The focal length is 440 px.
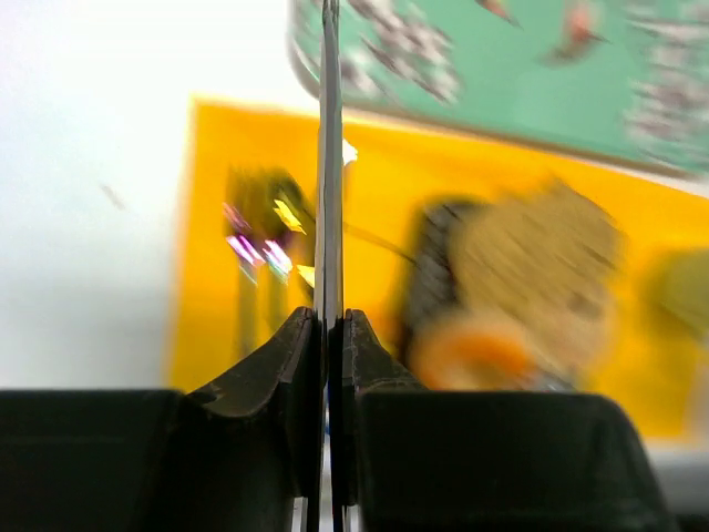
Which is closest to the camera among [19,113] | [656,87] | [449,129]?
[19,113]

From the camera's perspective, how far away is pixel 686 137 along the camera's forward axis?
401 millimetres

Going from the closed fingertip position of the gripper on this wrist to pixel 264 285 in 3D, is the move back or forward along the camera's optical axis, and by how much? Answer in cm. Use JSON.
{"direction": "forward", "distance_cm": 17.8}

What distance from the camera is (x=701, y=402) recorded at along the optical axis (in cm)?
45.6

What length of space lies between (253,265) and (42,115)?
16.7 centimetres

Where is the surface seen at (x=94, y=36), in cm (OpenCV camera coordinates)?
(-16.4, -15.2, 28.0)

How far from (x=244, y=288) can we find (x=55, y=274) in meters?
0.127

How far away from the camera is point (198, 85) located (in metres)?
0.299

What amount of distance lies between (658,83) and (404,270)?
28.8 centimetres

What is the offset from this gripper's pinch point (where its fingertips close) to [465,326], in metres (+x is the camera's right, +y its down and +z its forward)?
(0.092, 0.024, 0.164)

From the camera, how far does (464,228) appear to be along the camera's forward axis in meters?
0.330

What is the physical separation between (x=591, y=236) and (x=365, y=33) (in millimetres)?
223

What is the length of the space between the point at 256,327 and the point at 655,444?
0.432m

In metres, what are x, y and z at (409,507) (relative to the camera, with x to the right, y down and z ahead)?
(0.004, 0.016, 0.029)

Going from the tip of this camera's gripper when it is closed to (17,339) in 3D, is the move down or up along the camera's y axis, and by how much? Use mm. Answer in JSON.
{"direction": "down", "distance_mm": 31}

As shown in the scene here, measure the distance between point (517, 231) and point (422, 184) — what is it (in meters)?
0.080

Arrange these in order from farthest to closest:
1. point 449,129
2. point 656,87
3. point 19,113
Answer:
point 656,87 → point 449,129 → point 19,113

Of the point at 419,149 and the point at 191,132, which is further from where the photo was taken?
the point at 419,149

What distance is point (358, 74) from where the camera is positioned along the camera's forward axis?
32.1cm

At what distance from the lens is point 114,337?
1.016ft

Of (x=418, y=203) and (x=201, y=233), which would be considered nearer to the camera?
(x=201, y=233)

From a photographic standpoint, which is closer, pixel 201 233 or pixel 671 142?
pixel 201 233

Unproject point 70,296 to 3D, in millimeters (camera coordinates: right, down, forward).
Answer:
(-192, 18, 300)

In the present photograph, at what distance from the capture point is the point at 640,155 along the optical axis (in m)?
0.391

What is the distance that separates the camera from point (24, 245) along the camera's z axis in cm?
28.8

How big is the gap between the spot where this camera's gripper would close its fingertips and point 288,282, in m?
0.186

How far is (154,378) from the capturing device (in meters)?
0.320
